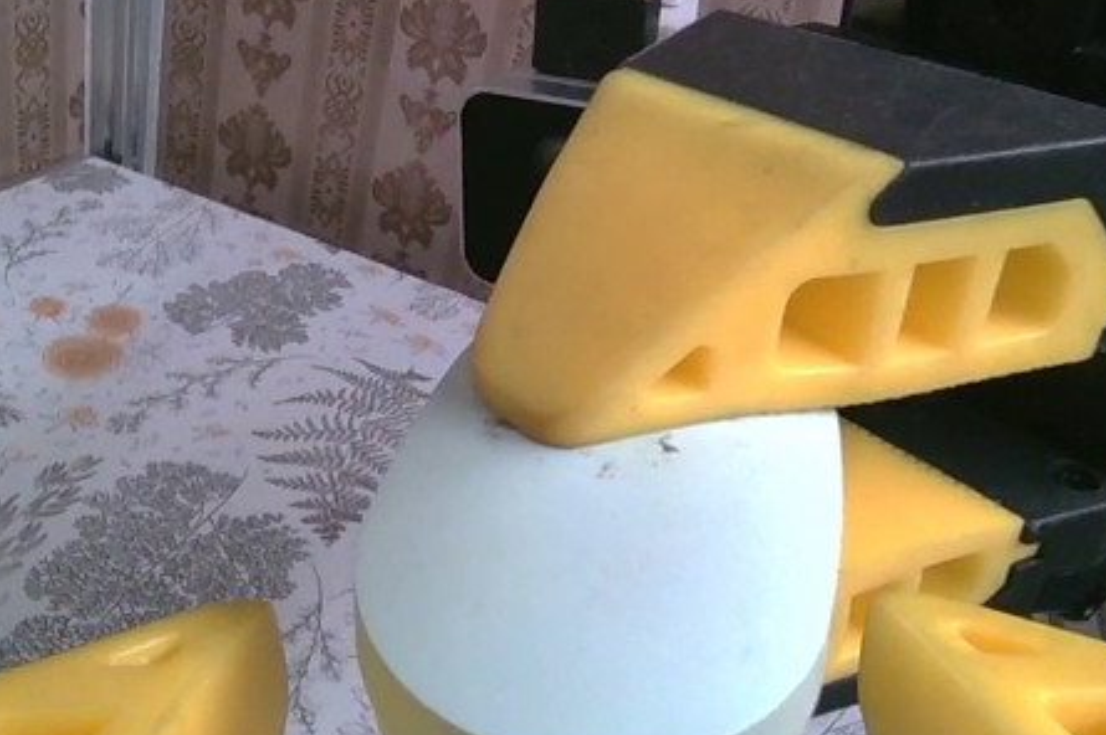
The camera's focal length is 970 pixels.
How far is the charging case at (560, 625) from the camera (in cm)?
7.6
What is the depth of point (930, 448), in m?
0.129
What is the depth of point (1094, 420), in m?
0.128
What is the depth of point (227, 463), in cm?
48.9
